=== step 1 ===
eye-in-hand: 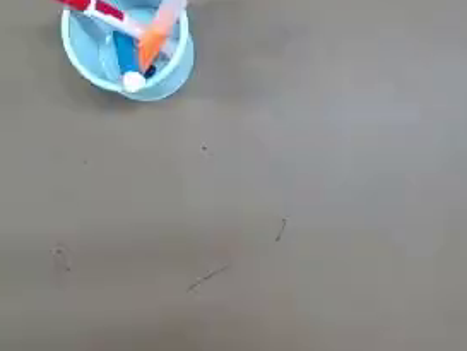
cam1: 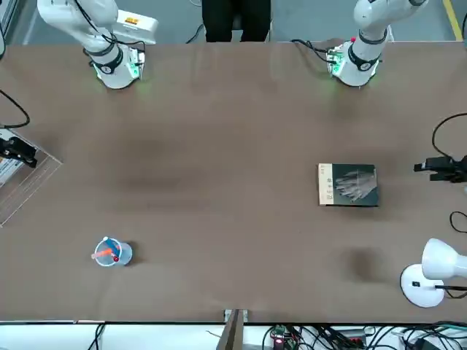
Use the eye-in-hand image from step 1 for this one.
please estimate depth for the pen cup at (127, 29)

511 mm

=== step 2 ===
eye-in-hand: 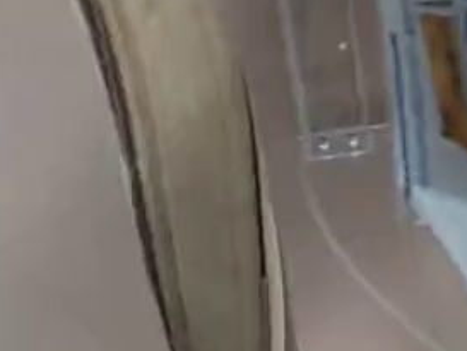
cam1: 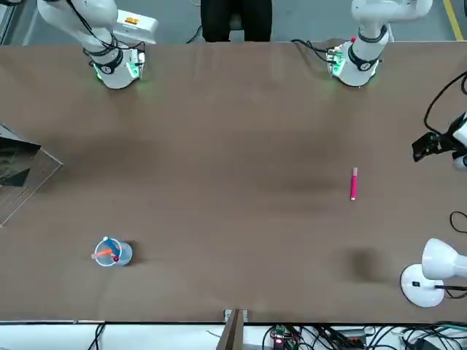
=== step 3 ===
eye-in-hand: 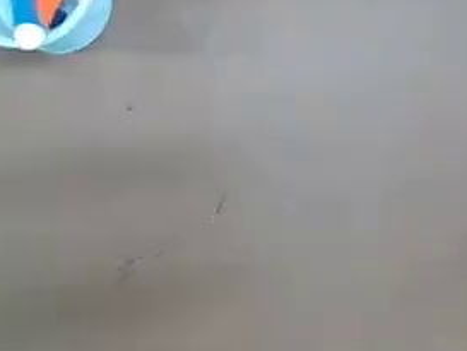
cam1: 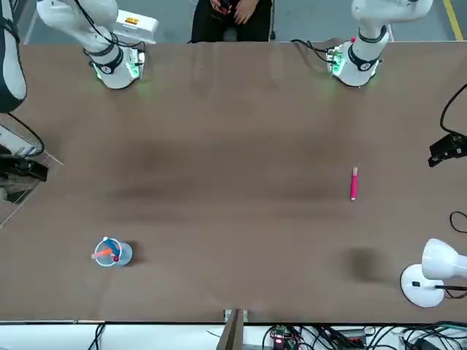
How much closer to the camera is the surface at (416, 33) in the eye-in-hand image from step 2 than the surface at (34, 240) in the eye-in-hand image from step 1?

318 mm

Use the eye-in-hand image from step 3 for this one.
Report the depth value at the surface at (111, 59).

499 mm

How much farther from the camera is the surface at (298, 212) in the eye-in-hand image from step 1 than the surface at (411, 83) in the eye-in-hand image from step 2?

282 mm

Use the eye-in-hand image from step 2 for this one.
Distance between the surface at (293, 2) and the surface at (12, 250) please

290 mm

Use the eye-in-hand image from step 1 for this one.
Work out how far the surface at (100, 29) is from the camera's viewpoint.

536 mm

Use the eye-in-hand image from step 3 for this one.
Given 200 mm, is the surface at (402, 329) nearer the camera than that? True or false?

False

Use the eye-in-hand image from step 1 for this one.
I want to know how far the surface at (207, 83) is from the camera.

581 mm

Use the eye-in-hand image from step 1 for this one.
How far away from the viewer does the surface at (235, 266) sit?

582 mm

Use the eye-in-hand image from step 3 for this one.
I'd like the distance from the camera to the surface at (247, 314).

522 mm

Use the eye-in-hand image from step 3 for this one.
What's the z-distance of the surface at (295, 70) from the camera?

502 mm

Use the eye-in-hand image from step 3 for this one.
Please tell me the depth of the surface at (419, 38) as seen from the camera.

500 mm

